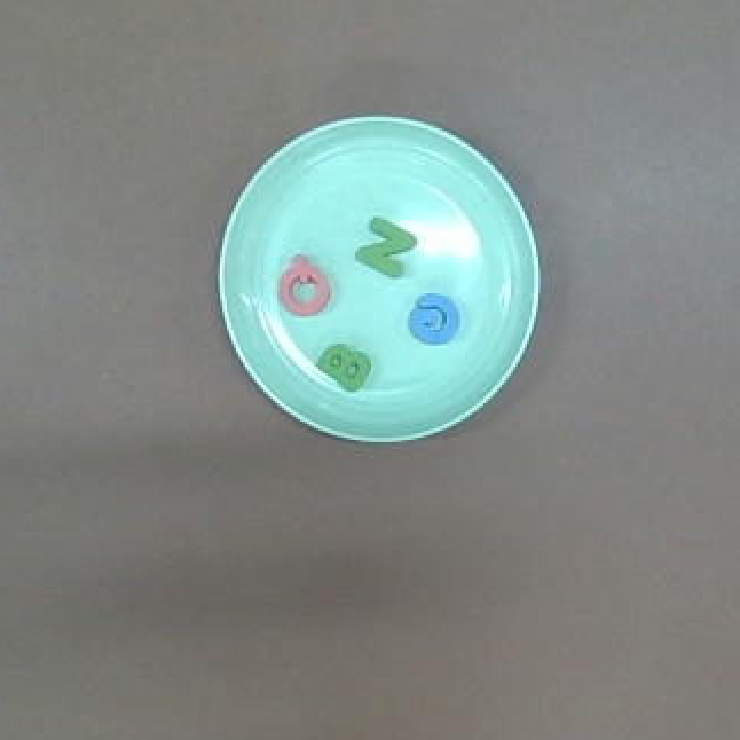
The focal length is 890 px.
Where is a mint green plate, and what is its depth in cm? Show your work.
Position in the image: (473, 202)
Opposite edges: (379, 117), (379, 443)
Apparent size = 443 - 117 = 326 px
Real size ≈ 20.0 cm
Distance from the camera = focal length × real size / apparent size = 890 × 20.0 / 326 = 54.6 cm
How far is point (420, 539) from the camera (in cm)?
60.2
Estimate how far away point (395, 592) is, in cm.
60.9
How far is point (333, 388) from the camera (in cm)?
57.6
